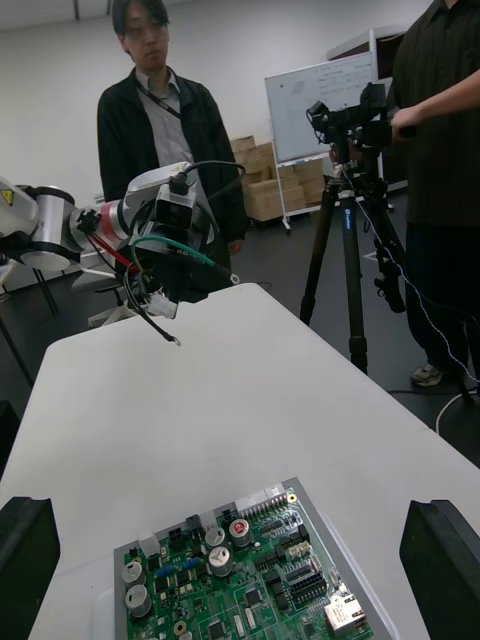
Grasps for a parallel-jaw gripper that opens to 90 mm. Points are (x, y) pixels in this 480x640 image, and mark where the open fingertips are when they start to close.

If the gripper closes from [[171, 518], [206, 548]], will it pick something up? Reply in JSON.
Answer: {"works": false, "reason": "blocked"}

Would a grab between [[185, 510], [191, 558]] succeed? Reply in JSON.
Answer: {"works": true}

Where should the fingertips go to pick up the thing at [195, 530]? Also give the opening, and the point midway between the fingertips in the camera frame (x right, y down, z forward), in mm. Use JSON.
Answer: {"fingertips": [[182, 516], [196, 550]], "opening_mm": 41, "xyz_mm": [-43, 201, 371]}

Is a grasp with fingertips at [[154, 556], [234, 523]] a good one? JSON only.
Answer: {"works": false, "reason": "finger_hits_object"}

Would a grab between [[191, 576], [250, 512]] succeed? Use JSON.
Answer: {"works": true}

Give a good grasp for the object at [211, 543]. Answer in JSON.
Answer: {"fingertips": [[206, 586], [244, 509]]}

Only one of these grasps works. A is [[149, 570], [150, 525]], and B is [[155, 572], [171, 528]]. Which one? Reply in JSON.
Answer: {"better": "A", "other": "slips"}

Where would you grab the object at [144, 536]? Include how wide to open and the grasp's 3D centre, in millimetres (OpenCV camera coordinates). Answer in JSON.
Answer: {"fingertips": [[136, 551], [166, 541]], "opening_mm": 29, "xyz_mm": [-78, 210, 363]}

